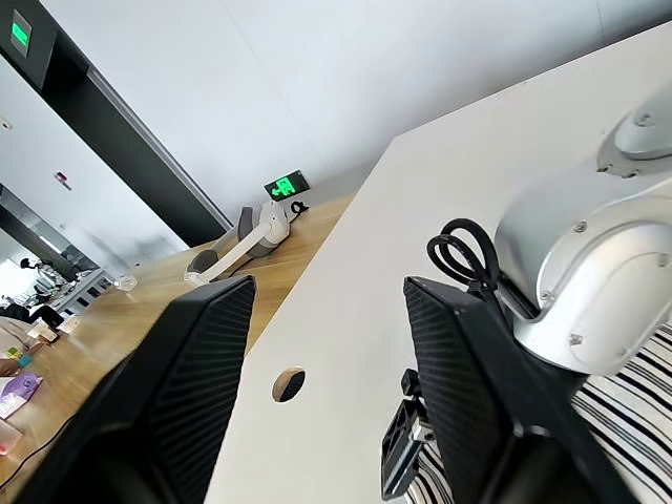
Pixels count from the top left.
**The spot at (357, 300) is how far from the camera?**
42.6 centimetres.

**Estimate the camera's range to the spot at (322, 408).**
32.2 centimetres.

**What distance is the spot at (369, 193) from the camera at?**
68.4 centimetres.

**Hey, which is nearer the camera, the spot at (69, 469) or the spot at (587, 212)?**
The spot at (69, 469).

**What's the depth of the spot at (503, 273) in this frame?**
14.7 centimetres.

